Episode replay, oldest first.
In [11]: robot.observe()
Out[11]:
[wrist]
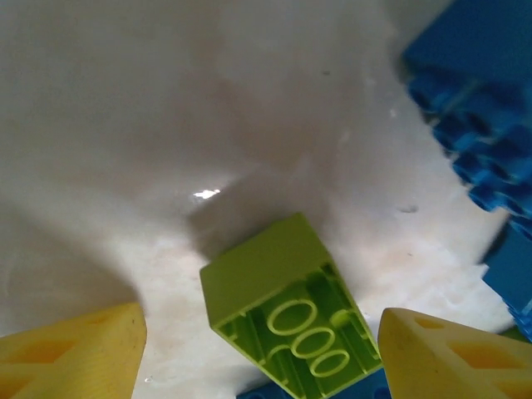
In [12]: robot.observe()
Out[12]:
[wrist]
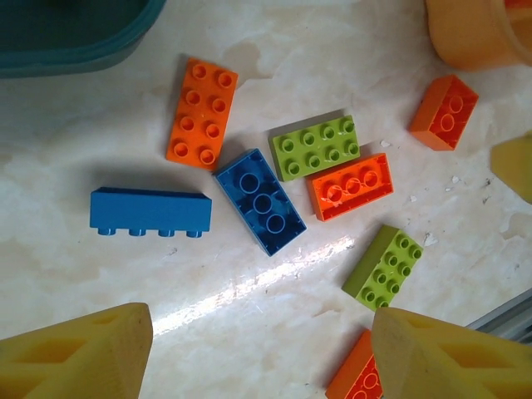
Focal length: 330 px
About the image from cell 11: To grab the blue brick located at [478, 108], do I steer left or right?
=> Right
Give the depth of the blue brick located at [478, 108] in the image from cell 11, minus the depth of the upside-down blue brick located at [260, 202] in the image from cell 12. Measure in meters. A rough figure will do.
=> -0.15m
